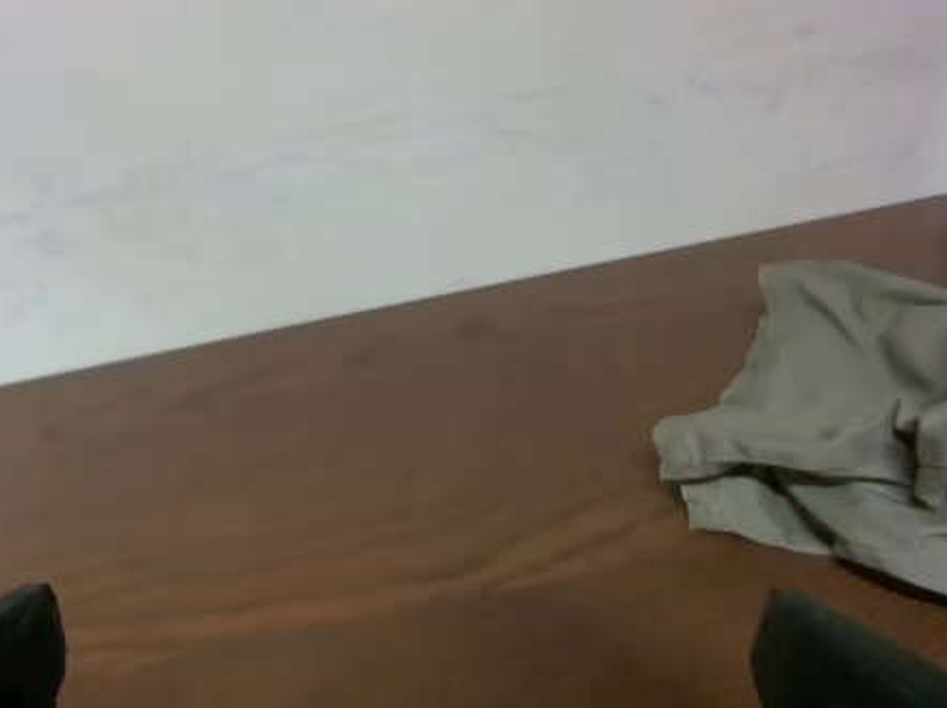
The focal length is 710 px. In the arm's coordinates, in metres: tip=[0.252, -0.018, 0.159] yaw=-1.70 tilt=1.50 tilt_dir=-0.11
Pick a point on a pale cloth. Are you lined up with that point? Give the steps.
Pale cloth: pixel (896, 451)
Spot straight below the gripper: below the picture
Gap right in the picture ~ 0.169 m
Gap up in the picture ~ 0.160 m
Picture right, in the arm's axes = (cos(yaw), sin(yaw)) = (cos(-1.70), sin(-1.70)) = (-0.129, -0.992)
Picture up, in the arm's axes = (-sin(yaw), cos(yaw)) = (0.992, -0.129)
Move = gap right * picture right + gap up * picture up = 0.169 * (-0.129, -0.992) + 0.160 * (0.992, -0.129) = (0.137, -0.188) m
Goal = tip + move = (0.252, -0.018) + (0.137, -0.188) = (0.389, -0.206) m
Distance to move = sqrt(0.137**2 + (-0.188)**2) = 0.233 m
Lined up (within 0.02 m)? 0.233 >= 0.02, so no
